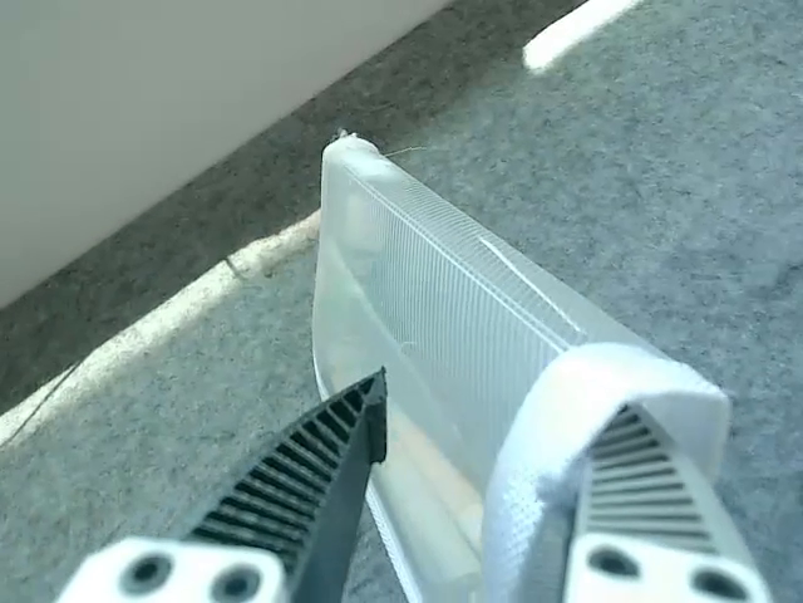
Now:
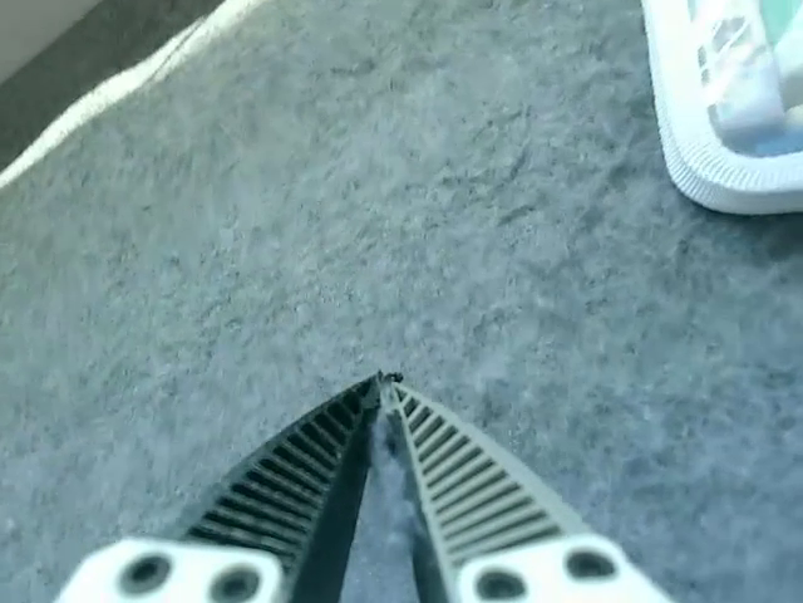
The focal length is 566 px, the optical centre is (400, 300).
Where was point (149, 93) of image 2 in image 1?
[24, 451]
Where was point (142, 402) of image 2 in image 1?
out of view
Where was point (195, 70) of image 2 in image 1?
[70, 429]
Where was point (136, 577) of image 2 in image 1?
on the gripper
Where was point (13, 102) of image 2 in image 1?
out of view
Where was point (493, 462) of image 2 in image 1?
on the gripper
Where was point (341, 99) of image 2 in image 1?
[211, 468]
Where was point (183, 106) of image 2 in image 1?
[60, 467]
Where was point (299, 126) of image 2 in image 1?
[174, 493]
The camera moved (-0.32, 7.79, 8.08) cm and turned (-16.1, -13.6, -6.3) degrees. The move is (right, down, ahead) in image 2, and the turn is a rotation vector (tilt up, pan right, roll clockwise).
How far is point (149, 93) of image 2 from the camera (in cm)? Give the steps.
Same point in image 1: (24, 451)
Lens distortion: small
With the camera's turn undone = (24, 451) rotated by (16.1, 13.6, 6.3) degrees = (196, 251)
Parallax in y = 251 - 93 = 158 px
Pixels from centre = 251 - 300 = -49 px
Depth = (focal length * move down - pixels from centre * move ahead) / parallax = (566 * 7.79 - (-49) * 8.08) / 158 = (4409.14 - (-395.92)) / 158 = 4805.06 / 158 = 30.4 cm
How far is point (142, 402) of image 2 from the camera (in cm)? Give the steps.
Same point in image 1: out of view, so can't triangulate
Estimated depth: about 22.4 cm
